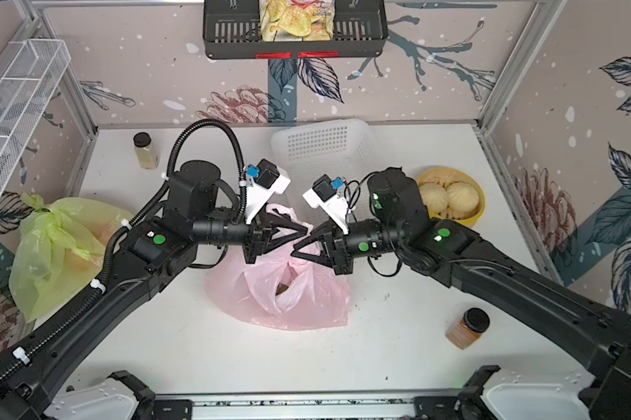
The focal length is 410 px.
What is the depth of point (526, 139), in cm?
110.8
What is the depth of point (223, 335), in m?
0.84
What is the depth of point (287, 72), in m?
1.17
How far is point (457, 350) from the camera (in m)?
0.83
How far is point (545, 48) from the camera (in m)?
1.03
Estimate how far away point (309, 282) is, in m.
0.68
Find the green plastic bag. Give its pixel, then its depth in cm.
(60, 250), 81.7 cm
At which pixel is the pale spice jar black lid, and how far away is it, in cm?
(146, 156), 109.2 cm
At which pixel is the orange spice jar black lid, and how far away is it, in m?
(463, 333), 0.789 m
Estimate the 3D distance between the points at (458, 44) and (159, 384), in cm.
107.8
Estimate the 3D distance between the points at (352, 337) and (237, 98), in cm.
70.9
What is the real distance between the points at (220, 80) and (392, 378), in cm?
84.1
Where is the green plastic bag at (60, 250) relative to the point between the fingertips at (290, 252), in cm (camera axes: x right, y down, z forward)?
-44.7, 2.2, 11.5
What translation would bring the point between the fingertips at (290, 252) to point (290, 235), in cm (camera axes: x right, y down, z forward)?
-0.2, -3.5, -3.1
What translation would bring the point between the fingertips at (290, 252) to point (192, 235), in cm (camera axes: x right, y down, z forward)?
-14.3, -5.3, -13.0
